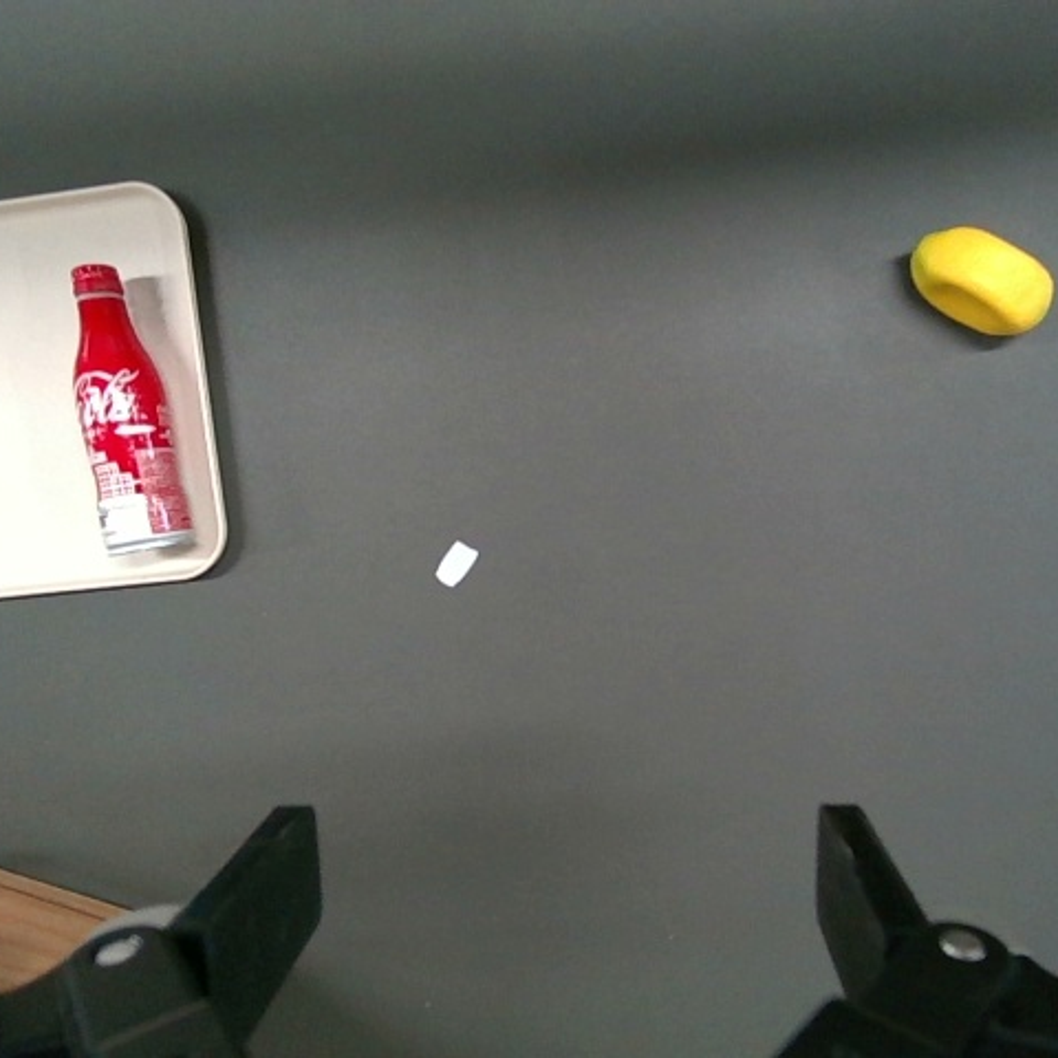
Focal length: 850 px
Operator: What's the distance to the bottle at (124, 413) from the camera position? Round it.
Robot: 53 cm
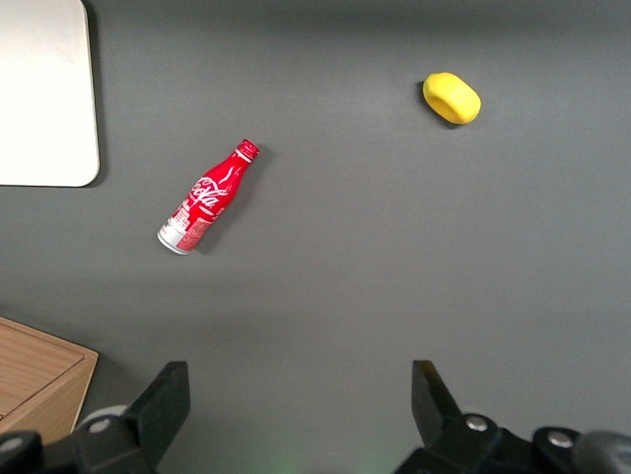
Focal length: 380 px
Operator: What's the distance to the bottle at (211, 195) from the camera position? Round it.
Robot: 51 cm
